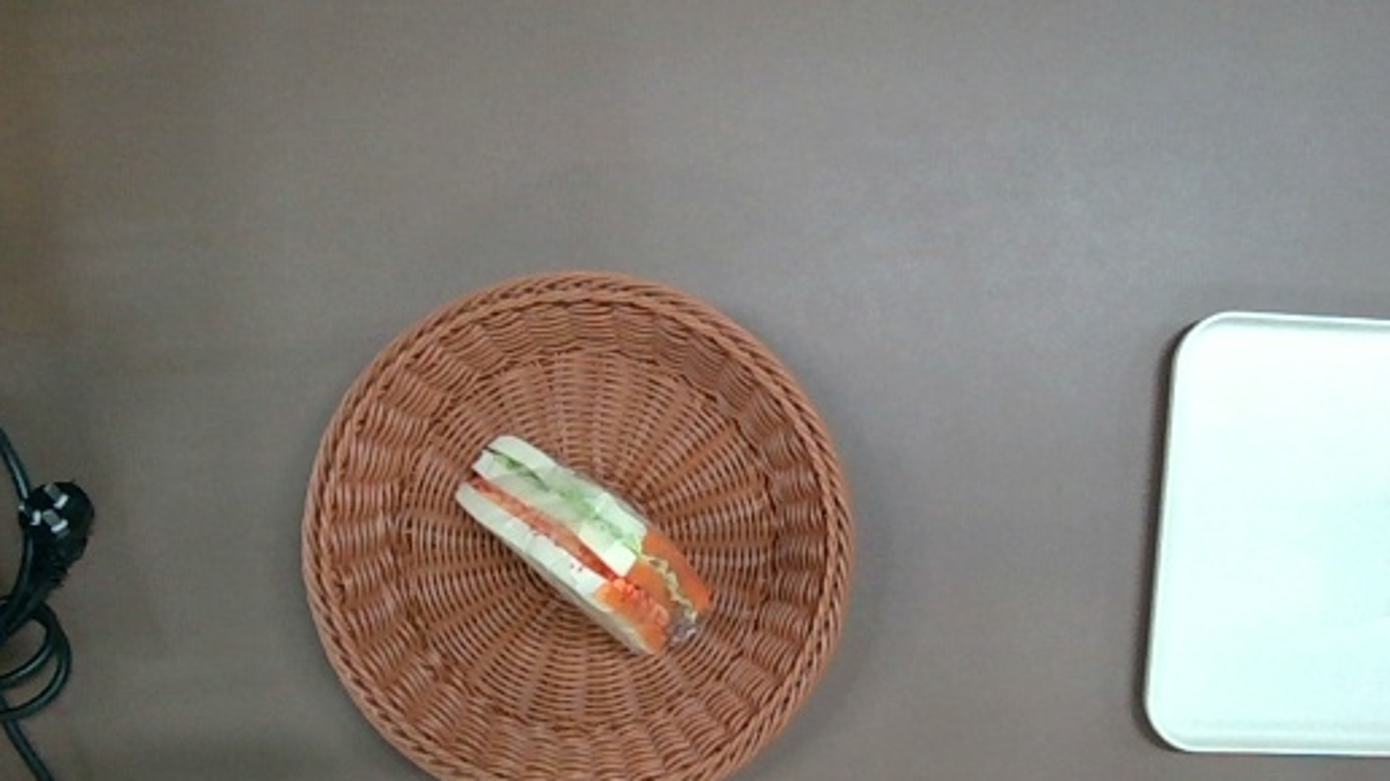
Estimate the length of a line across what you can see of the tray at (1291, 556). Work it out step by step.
Actual size: about 26.7 cm
Edges: (1349, 756), (1360, 323)
Size in pixels = sqrt((1360 - 1349)^2 + (756 - 323)^2) = 433 px
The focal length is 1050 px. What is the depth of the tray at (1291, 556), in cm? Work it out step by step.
Depth = focal length * actual size / size in pixels = 1050 * 26.7 / 433 = 64.7 cm
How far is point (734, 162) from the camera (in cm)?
59.7
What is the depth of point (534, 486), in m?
0.541
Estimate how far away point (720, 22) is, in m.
0.589
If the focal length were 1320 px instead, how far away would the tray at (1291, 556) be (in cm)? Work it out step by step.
Depth = focal length * actual size / size in pixels = 1320 * 26.7 / 433 = 81.4 cm
